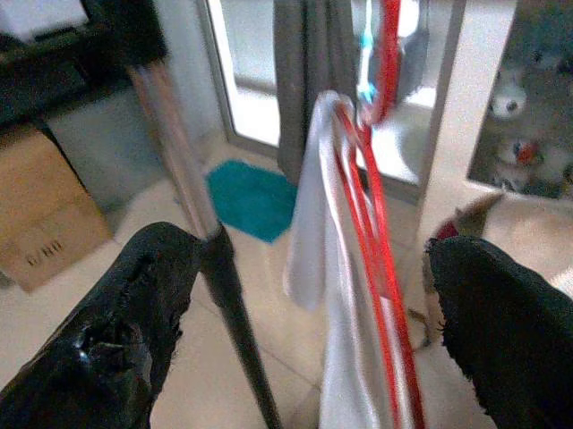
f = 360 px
Of the pair the point at 177,188 and the point at 316,22, the one farther out is the point at 316,22.
The point at 227,313 is at a depth of 292 mm.
Of the two, the point at 459,249 and the point at 200,175, the farther is the point at 200,175.
Looking through the camera, the point at 483,272 is about 80 mm away.
Straight-line distance, the point at 316,22 to the point at 177,188: 829 mm.
The z-distance from the camera to the point at 464,346 is 86 mm.
The point at 200,175 lies at a distance from the point at 464,346 of about 158 mm.
